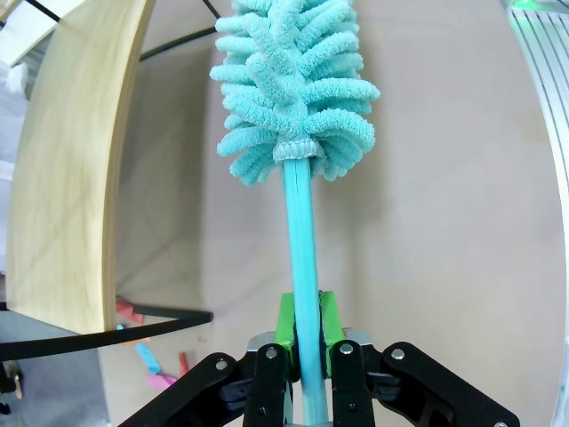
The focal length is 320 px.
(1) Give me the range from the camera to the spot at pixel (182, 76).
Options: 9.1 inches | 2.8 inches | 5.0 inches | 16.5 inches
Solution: 16.5 inches
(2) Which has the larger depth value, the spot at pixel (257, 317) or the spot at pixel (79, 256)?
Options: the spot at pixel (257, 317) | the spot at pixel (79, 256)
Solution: the spot at pixel (257, 317)
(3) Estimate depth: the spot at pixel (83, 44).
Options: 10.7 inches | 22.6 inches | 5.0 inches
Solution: 10.7 inches
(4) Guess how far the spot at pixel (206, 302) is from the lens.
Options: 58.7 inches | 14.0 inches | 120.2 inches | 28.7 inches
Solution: 14.0 inches
